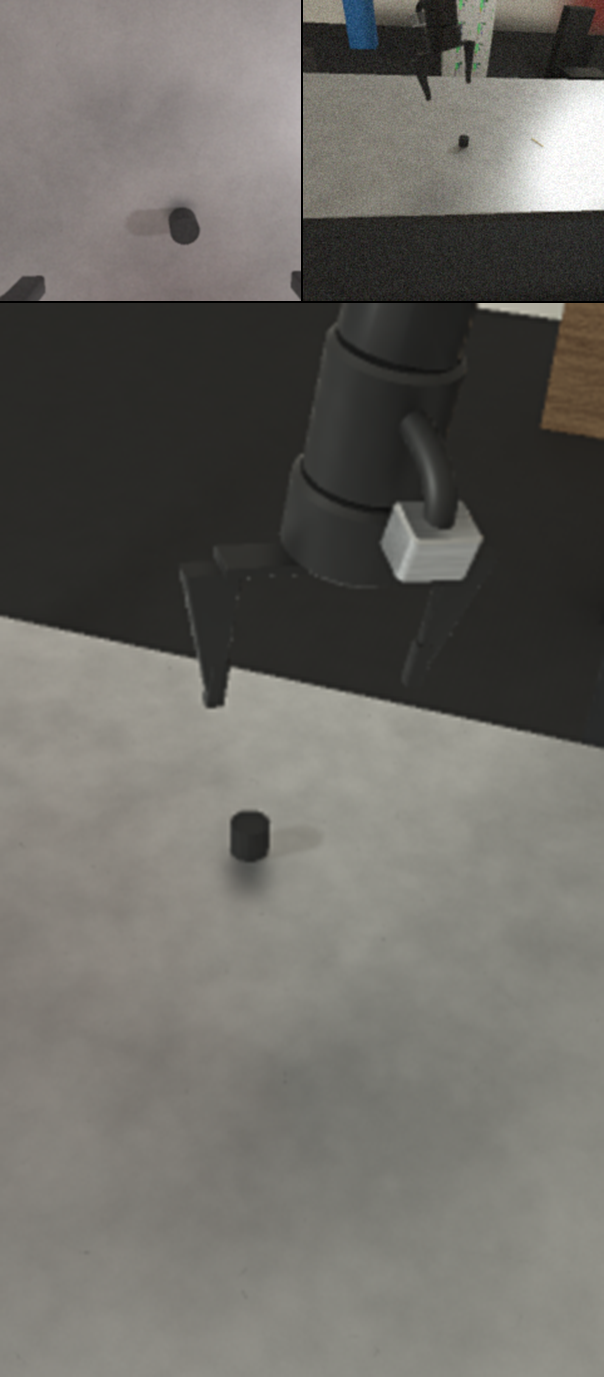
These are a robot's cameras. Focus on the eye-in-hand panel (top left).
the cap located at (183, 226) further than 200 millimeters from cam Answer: yes
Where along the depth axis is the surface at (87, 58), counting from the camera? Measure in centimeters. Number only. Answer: 23.5
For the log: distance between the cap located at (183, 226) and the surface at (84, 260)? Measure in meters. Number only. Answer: 0.099
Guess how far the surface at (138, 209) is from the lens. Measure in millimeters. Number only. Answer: 261
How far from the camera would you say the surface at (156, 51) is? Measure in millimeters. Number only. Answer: 234
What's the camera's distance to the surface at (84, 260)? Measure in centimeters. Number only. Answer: 27.1
